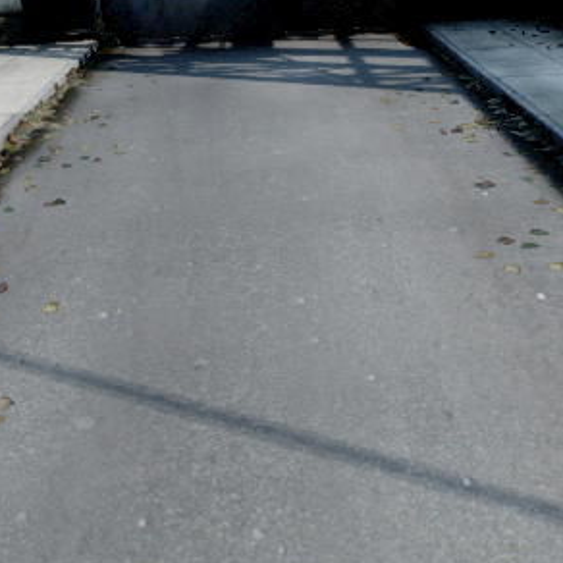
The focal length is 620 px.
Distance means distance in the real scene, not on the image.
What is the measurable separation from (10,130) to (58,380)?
221 inches

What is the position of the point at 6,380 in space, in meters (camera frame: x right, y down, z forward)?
(-2.08, 0.72, 4.74)

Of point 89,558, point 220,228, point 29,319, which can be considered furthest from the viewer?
point 220,228

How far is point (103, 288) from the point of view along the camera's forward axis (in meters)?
5.69

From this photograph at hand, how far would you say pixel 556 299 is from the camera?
538 cm

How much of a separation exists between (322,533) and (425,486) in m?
0.69

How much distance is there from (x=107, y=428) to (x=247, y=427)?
95 centimetres

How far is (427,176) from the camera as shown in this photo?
7424 mm

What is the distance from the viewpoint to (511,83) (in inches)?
381

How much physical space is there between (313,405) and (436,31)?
11.1 metres

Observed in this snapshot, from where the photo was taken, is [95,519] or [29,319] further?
[29,319]

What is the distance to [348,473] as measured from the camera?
4.02 meters

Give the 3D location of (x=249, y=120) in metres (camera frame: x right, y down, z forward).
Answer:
(-0.51, -2.53, 9.27)

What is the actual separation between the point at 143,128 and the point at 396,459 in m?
6.75

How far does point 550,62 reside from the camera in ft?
34.8

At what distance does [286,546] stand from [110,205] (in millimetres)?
4596

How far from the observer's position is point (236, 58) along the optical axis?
12456 millimetres

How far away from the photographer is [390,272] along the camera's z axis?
577 centimetres

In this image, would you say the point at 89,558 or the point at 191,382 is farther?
the point at 191,382

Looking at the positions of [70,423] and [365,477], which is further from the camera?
[70,423]

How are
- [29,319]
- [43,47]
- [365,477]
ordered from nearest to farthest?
[365,477] → [29,319] → [43,47]

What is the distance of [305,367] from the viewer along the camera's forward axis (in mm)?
4784

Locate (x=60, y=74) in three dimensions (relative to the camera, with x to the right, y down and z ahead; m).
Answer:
(-4.27, -4.01, 11.23)
